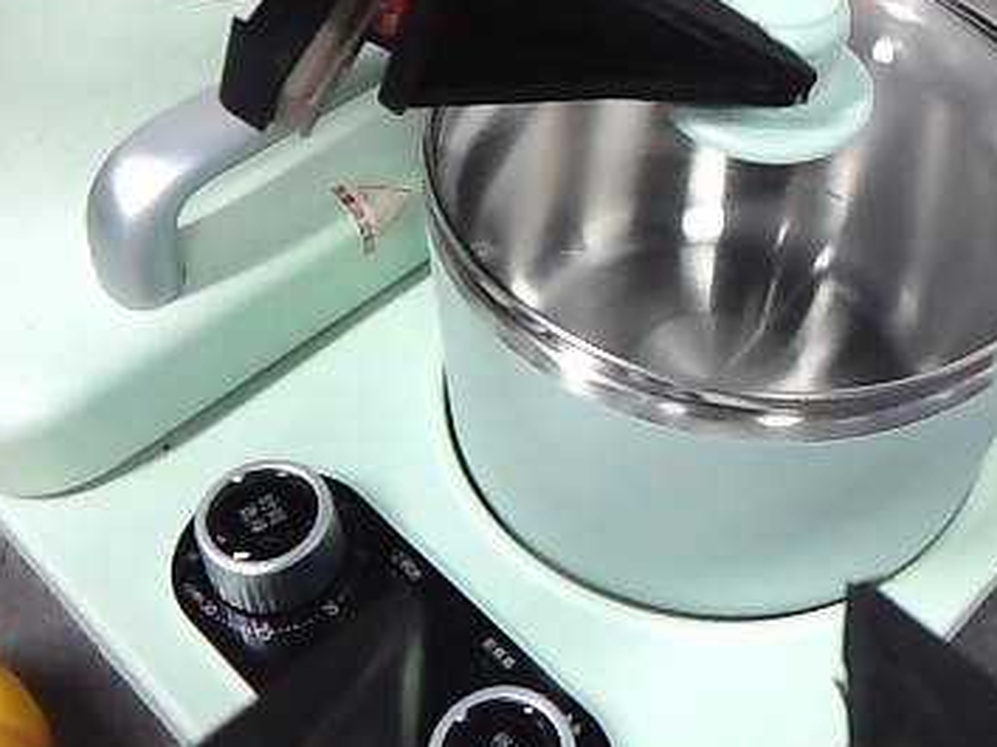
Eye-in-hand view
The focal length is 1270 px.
Input: Determine whether the gripper is lined up with the knob at (781, 18) to a tolerance of 0.03 m. True or false?
Output: false
Input: the depth at the knob at (781, 18) (m)?
Output: 0.267 m
